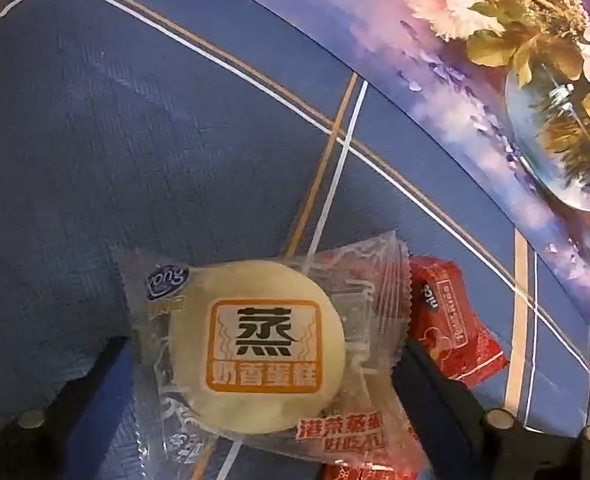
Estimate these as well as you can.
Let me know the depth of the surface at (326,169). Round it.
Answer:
Approx. 20 cm.
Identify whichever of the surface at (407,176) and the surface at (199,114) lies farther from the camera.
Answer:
The surface at (407,176).
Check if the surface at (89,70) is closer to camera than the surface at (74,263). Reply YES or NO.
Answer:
NO.
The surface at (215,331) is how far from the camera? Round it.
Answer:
Approx. 10 cm.
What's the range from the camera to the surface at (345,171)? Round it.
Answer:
Approx. 20 cm.
